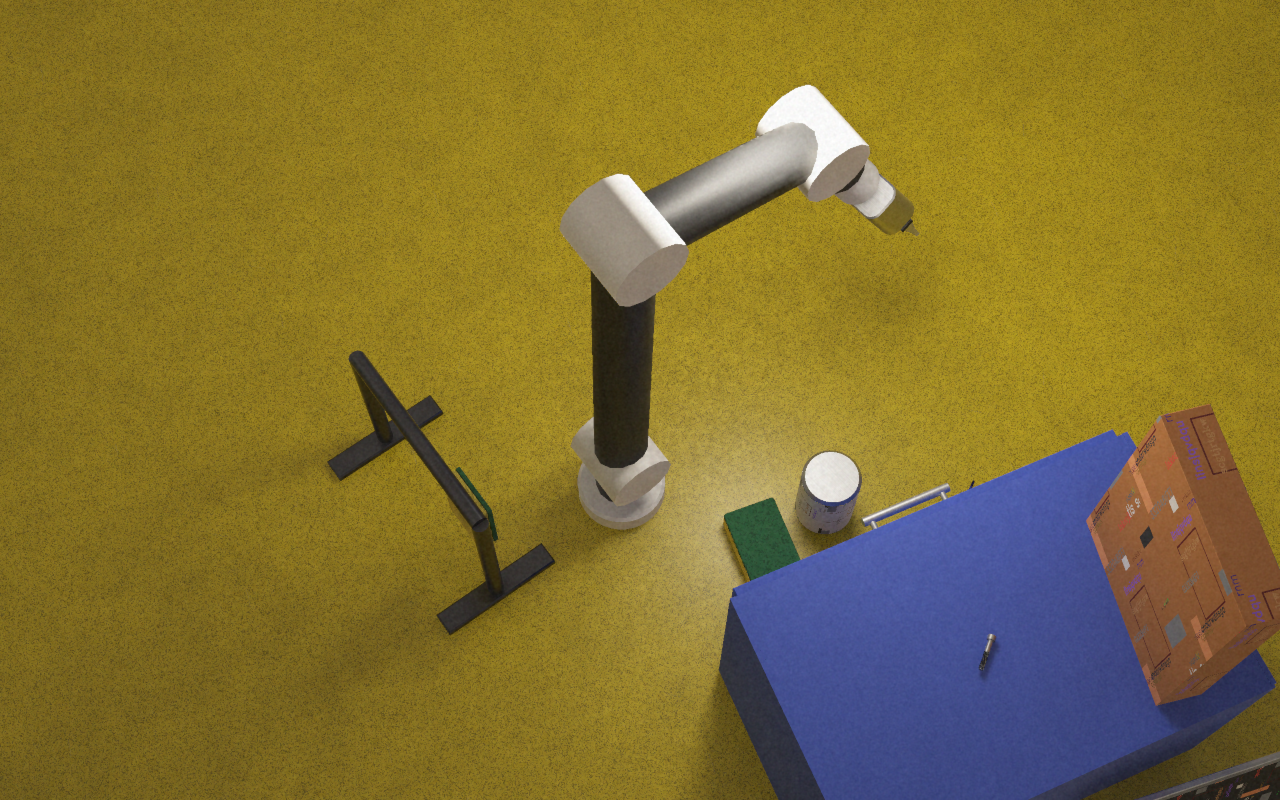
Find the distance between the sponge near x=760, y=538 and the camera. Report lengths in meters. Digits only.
2.14
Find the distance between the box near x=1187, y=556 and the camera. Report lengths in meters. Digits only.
1.61
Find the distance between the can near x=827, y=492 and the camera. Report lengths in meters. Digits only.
2.08
